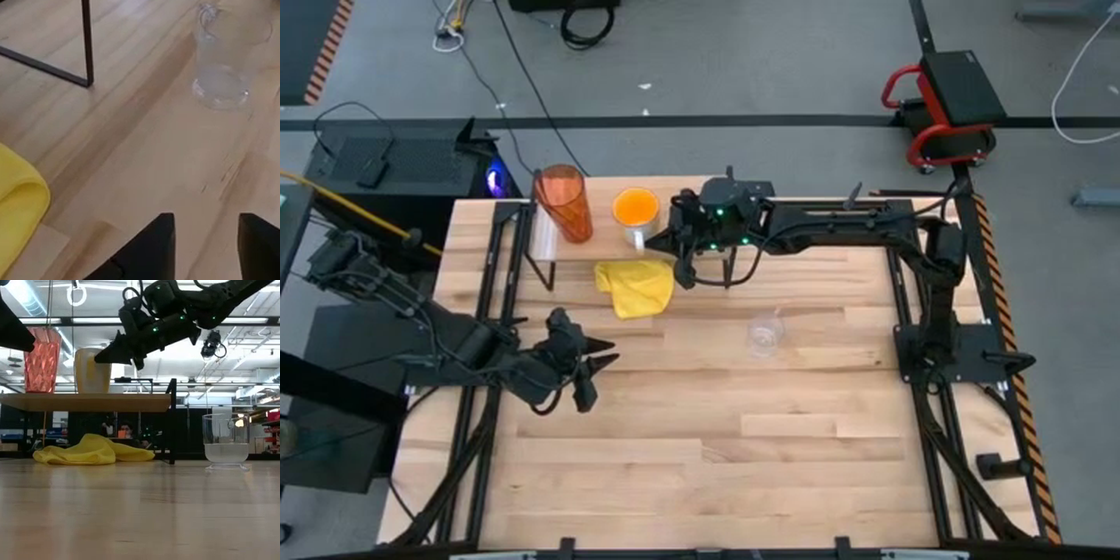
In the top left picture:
Input: What is the depth value of point (166, 40)? Reply in plain English.
Output: Depth: 0.489 m.
Input: From the camera, how far is point (41, 203)? Reply in plain English.
Output: Roughly 0.298 m from the viewpoint.
Input: Point (237, 67) vs point (186, 124), which is nearer the lens? Reply in plain English.
Output: The closer one is point (186, 124).
Input: Please compute the straight-line distance between point (186, 124) and point (121, 231). Reply in plain English.
Output: roughly 0.141 m
Input: From this vantage point, how far off is point (239, 97)? Reply in plain English.
Output: Looks like 0.416 m.
Input: What's the spatial distance between point (239, 97) and point (41, 203)? Reply in plain English.
Output: 0.244 m
Input: Is point (121, 231) farther from the camera than point (67, 1)? (Y/N)
Output: N
